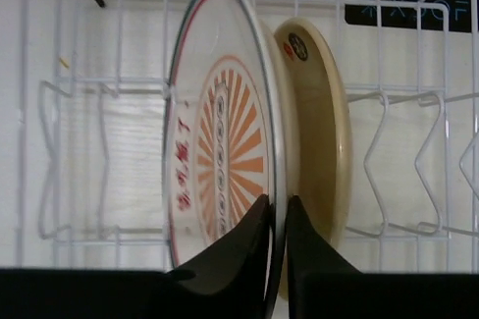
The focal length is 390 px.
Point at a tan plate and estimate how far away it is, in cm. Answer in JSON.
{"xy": [319, 89], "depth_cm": 17.8}
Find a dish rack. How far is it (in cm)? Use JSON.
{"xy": [81, 26], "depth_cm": 28.0}
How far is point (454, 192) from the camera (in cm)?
30.3
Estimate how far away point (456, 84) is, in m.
0.302
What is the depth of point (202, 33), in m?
0.199
